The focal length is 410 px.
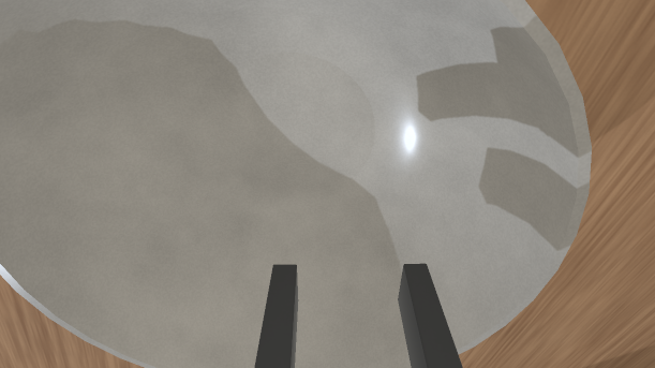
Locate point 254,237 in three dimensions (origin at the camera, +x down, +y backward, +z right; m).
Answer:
(0.025, -0.191, -0.033)

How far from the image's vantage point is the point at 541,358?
0.276 m

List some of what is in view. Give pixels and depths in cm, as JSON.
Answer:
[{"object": "bowl", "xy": [278, 163], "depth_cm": 17.7}]

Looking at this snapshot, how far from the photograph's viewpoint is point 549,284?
23.0 cm

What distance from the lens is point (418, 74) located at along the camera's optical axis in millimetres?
142

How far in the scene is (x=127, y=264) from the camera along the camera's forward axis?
16.3 centimetres

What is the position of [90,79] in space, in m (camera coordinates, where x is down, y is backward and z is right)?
(-0.032, -0.129, -0.073)

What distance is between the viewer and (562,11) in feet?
0.467

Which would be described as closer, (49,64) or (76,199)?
(49,64)

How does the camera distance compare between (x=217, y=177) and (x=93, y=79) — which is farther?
(x=217, y=177)

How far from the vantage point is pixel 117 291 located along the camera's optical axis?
158mm

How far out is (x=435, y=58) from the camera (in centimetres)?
13.0

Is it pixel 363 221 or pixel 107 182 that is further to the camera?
pixel 363 221

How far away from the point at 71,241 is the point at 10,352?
0.195 metres

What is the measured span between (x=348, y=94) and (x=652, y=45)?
0.112m

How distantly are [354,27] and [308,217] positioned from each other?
8.9cm

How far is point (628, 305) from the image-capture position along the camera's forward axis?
9.49 inches

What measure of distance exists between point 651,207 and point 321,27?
0.179 meters
